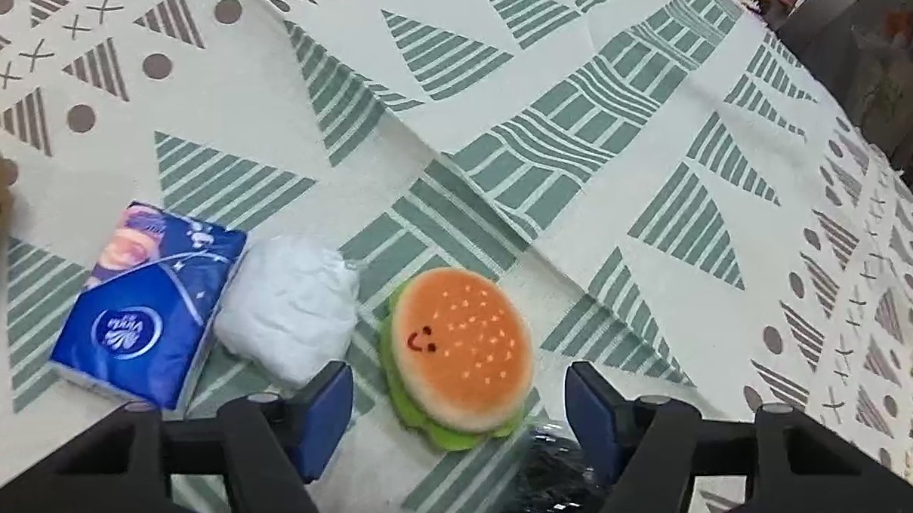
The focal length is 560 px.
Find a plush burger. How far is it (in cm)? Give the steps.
Pixel: (460, 356)
Edge pixels: (433, 269), (479, 444)
Apparent size = sqrt((479 - 433)**2 + (444 - 269)**2) = 181 px
True size ~ 6.2 cm
Depth = focal length * true size / apparent size = 560 * 6.2 / 181 = 19.2 cm
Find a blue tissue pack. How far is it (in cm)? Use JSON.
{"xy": [152, 311], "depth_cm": 16.2}
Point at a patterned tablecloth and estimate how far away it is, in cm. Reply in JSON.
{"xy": [504, 51], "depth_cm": 31.4}
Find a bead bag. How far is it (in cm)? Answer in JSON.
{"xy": [551, 478], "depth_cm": 18.9}
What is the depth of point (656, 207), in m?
0.27
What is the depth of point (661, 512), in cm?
6.4
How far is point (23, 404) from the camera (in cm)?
14.9
